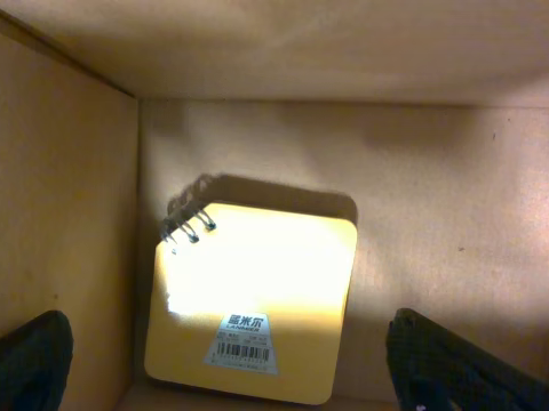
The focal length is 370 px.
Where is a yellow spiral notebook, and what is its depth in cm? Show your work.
Position in the image: (254, 263)
Edge pixels: (154, 287), (343, 314)
Size in pixels = sqrt((343 - 154)^2 + (314 - 287)^2) = 191 px
Real size: about 7.7 cm
Distance from the camera = focal length * real size / size in pixels = 370 * 7.7 / 191 = 14.9 cm
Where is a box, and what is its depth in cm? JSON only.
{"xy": [389, 113], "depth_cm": 15.2}
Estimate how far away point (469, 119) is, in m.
0.149
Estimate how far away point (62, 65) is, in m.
0.105
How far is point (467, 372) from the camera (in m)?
0.065
